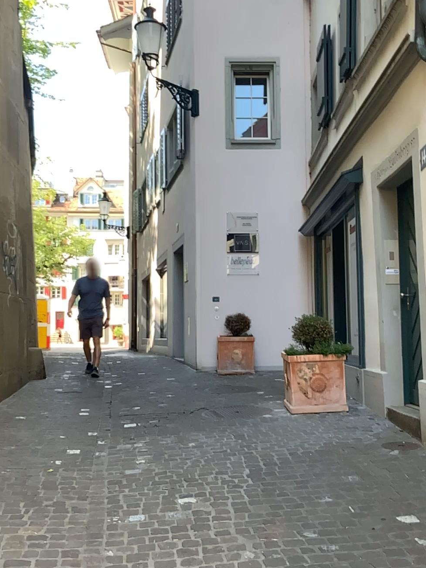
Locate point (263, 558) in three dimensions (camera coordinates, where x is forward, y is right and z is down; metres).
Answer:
(3.30, 0.24, 1.29)

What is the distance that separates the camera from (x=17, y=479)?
4639mm

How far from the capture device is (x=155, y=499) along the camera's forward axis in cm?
423

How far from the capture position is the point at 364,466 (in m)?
4.68

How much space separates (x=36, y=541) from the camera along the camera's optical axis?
3573 mm

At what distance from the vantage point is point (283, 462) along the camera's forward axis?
487cm

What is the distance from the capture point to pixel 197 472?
4.74 metres

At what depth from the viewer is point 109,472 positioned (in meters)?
4.81

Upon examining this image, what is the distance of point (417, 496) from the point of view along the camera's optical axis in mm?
4068

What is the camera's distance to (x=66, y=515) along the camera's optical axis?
397 cm
